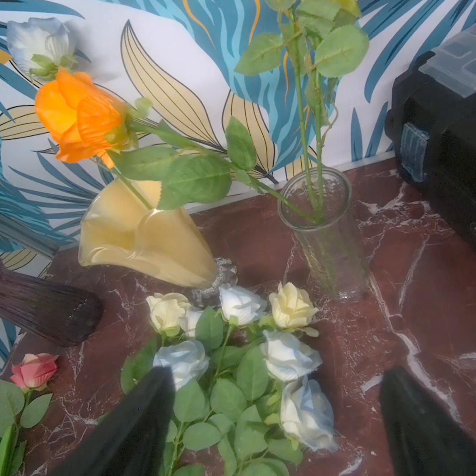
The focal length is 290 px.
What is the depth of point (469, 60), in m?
0.342
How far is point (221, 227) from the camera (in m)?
0.602
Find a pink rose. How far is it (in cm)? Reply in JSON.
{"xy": [35, 370], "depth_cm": 51.6}
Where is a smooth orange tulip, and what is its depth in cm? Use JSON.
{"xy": [81, 113], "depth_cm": 20.5}
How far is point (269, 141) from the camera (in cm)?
55.7
